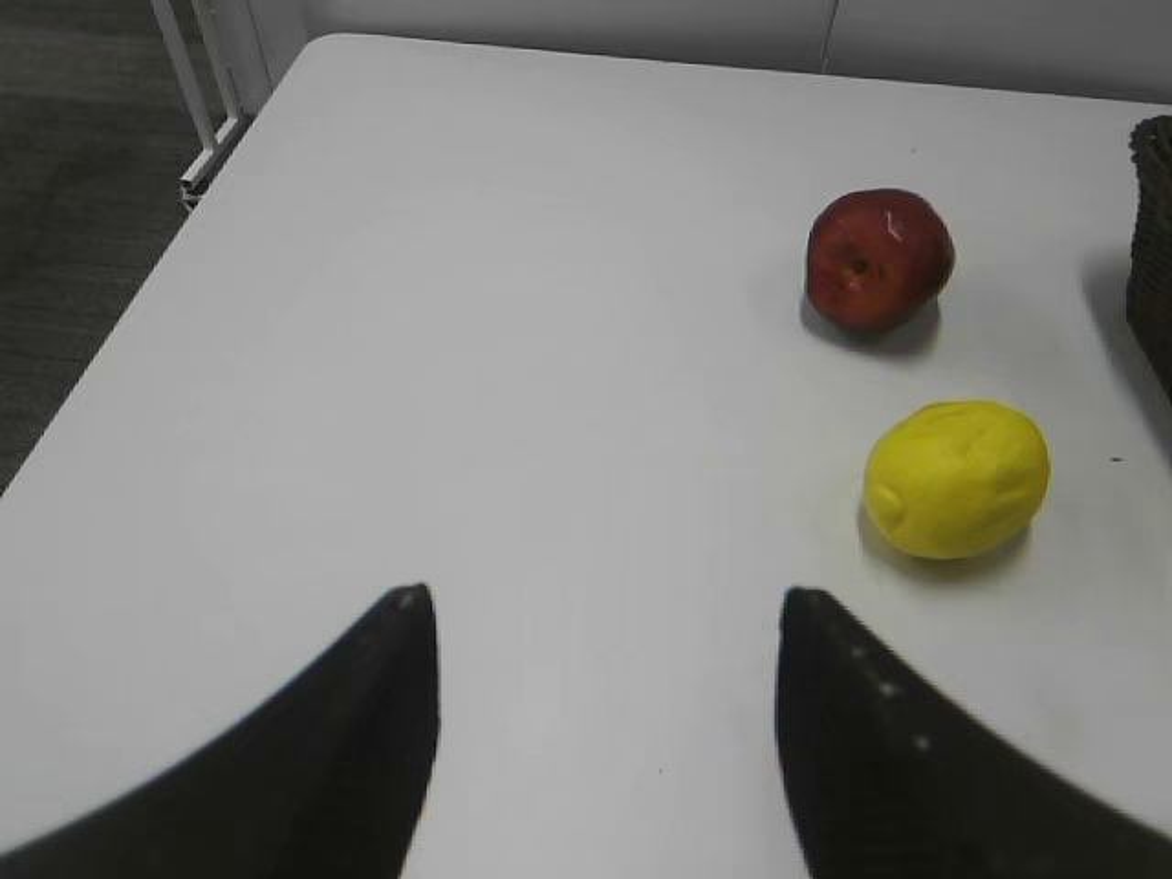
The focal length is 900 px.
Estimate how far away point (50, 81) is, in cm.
193.1
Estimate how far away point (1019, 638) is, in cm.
34.8
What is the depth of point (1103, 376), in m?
0.435
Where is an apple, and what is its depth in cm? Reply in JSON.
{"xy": [879, 262], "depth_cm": 41.3}
